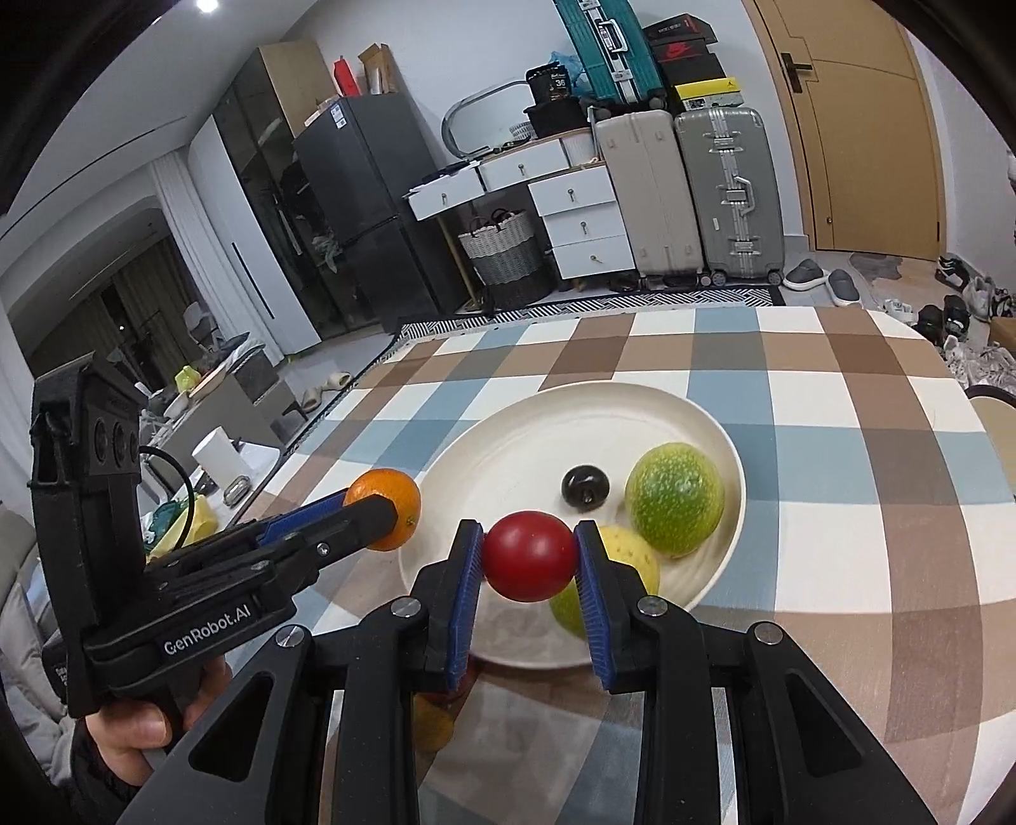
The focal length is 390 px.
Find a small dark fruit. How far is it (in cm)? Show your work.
Location: (583, 485)
Edges: (568, 504), (602, 471)
Apparent size = sqrt((602 - 568)^2 + (504 - 471)^2) = 47 px
Physical size: about 2.8 cm
Depth = focal length * physical size / apparent size = 390 * 2.8 / 47 = 23.2 cm
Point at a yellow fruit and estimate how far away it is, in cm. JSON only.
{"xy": [622, 545], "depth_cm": 15.9}
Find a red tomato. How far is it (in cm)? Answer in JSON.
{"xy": [531, 554], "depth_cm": 11.3}
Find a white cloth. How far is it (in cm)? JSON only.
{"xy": [230, 304], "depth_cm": 281.6}
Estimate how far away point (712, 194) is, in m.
1.215
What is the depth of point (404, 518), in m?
0.191
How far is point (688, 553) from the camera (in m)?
0.180
